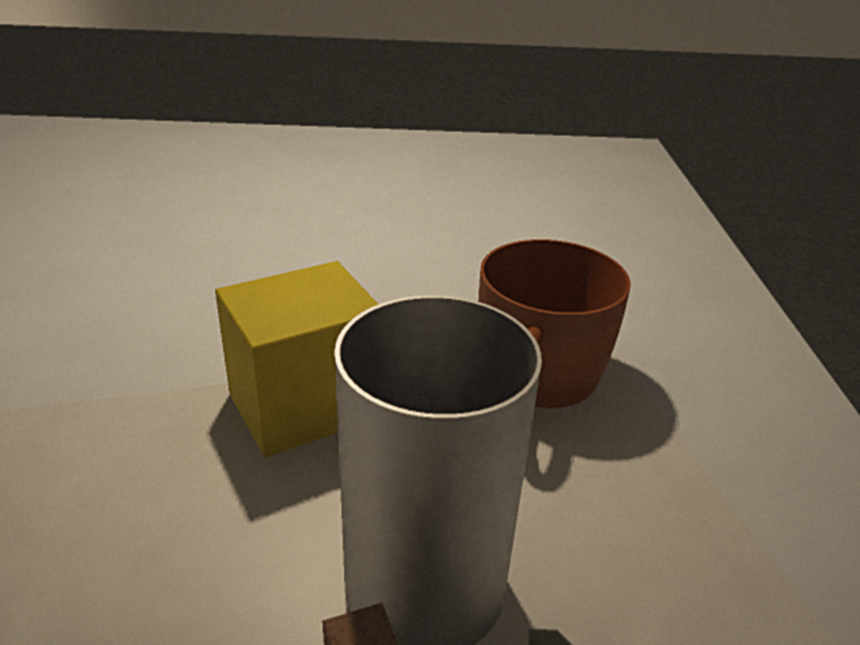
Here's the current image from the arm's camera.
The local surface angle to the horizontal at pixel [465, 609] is 90°.
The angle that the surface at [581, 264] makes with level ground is 89°.
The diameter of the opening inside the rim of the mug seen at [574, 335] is 9 cm.
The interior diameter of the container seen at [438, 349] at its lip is 7 cm.
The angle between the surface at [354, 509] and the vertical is 0°.
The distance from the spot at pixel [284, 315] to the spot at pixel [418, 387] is 10 cm.
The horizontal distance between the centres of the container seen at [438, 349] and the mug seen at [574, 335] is 18 cm.
